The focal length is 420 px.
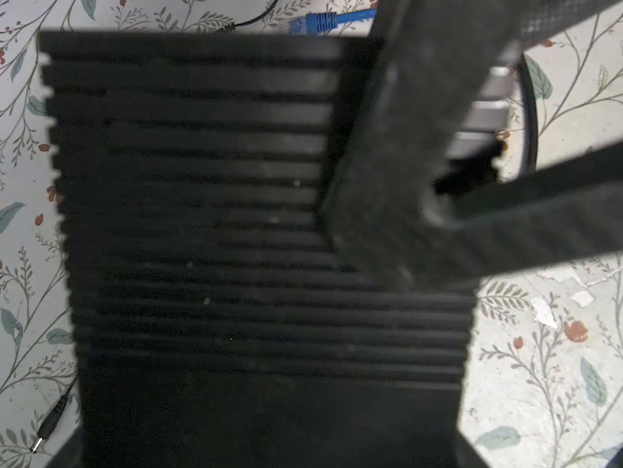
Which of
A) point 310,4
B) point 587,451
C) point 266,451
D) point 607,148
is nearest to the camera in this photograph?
point 607,148

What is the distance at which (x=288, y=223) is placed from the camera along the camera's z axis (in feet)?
0.21

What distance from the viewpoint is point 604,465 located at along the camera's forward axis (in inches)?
10.45

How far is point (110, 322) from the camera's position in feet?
0.22

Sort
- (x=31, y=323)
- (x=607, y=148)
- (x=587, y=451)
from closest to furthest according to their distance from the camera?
(x=607, y=148) → (x=587, y=451) → (x=31, y=323)

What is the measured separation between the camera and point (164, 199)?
6.1cm

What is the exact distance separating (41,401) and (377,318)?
0.30 m

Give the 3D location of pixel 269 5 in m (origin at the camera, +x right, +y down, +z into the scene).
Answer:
(-0.034, -0.169, 0.318)

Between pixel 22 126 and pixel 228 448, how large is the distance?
0.34 metres

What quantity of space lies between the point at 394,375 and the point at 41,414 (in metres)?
0.30

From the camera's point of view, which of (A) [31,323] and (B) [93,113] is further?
(A) [31,323]

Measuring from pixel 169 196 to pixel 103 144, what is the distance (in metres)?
0.01

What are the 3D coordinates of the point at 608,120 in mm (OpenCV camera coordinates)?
(189, -70, 293)

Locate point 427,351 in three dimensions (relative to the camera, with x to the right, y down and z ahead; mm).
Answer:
(17, 17, 72)

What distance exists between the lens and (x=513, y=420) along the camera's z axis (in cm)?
27.0

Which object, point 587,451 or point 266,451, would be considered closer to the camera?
point 266,451

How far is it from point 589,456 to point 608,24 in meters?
0.25

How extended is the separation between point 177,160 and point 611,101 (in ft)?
1.07

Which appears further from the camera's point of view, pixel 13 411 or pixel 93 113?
pixel 13 411

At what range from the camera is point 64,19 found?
0.33 metres

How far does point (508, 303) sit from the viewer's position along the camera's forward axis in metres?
0.28

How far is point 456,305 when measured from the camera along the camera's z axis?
0.228 ft

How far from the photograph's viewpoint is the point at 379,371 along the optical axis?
7.2 centimetres
